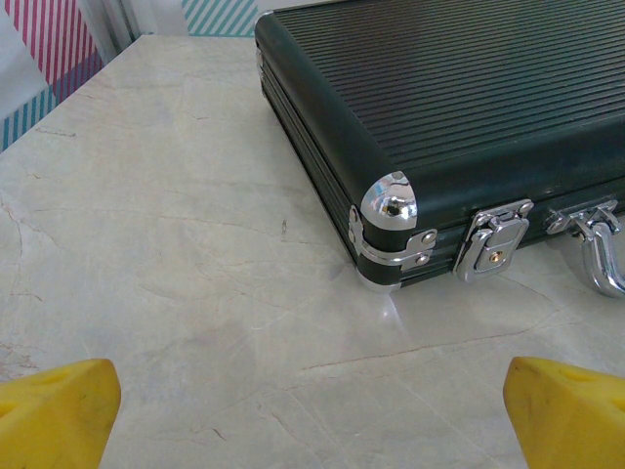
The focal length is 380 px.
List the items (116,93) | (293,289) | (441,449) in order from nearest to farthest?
(441,449) < (293,289) < (116,93)

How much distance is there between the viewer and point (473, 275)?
0.548 ft

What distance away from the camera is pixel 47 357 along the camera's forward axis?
6.62 inches

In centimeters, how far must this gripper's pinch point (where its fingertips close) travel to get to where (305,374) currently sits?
6.8

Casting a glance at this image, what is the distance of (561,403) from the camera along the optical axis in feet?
0.246

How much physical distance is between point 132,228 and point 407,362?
0.540 feet

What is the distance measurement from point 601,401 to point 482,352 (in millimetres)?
95

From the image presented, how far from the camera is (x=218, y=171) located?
9.87 inches

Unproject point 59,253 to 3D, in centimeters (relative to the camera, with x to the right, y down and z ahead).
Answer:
(-13.7, 1.0, 20.9)

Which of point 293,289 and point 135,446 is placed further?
point 293,289

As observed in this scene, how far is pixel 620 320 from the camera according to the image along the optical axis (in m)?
0.167

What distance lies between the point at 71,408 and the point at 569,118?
0.197 meters

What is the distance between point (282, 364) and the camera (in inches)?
6.32

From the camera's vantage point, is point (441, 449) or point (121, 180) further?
point (121, 180)

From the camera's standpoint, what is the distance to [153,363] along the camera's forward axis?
0.537ft

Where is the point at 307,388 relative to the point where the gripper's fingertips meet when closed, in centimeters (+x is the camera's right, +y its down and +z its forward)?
(-0.1, 2.6, 6.1)

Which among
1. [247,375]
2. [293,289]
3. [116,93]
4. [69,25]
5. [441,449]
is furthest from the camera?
[69,25]

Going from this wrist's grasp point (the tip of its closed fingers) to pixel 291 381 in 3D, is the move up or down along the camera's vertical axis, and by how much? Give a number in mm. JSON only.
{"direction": "down", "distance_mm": 24}

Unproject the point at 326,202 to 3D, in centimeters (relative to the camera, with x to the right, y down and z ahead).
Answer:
(1.0, -1.7, 19.8)

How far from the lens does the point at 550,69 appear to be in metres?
0.189

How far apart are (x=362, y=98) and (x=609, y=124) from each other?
102mm

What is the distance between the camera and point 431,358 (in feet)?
0.523

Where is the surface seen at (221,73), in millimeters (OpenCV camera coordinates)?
(-78, -147, 346)

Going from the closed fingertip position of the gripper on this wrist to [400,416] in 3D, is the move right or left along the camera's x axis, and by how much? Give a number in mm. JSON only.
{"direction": "right", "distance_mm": 35}

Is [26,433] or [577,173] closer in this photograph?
[26,433]

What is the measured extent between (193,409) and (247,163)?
0.512ft

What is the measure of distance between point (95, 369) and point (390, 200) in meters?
0.102
